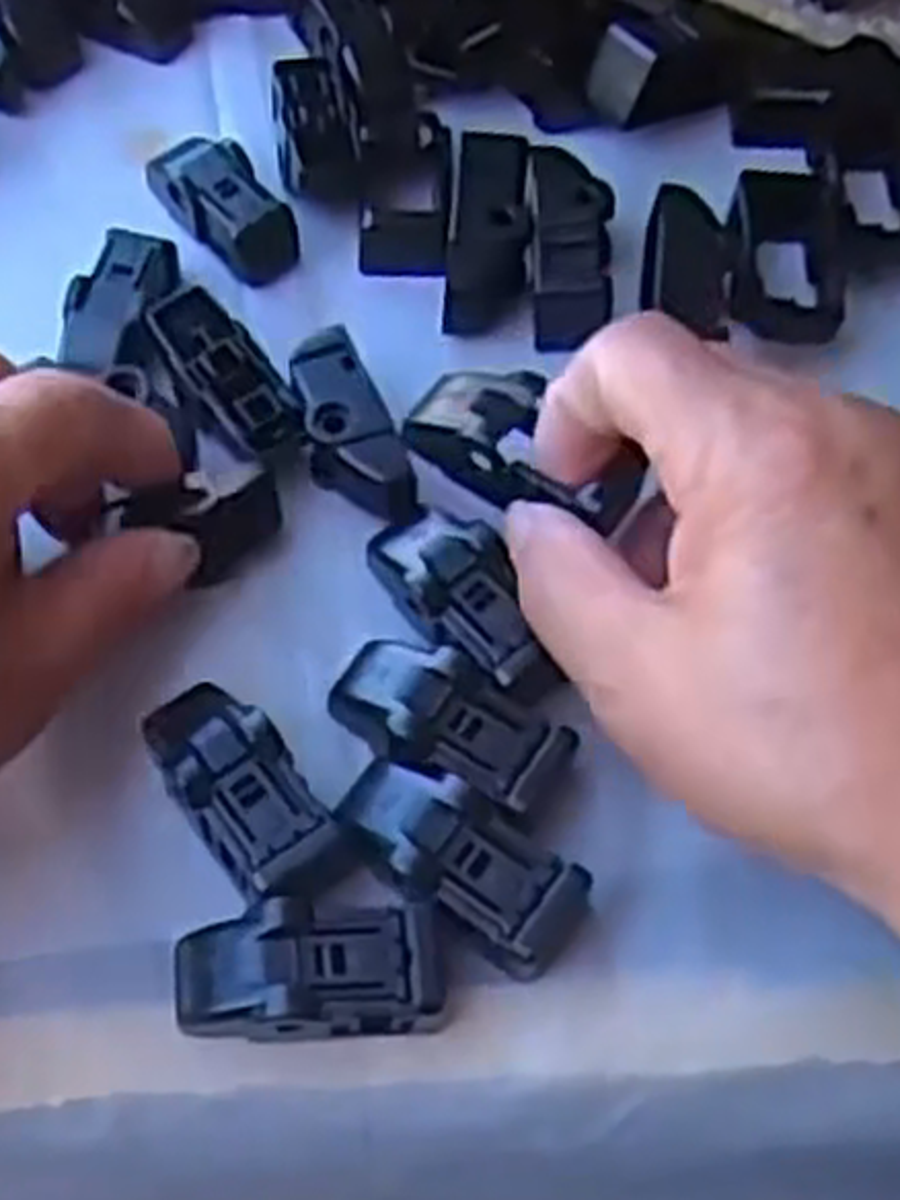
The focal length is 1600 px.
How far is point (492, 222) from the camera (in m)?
0.375
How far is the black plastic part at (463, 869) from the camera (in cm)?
30.8
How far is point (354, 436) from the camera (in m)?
0.351
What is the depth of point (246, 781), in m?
0.310
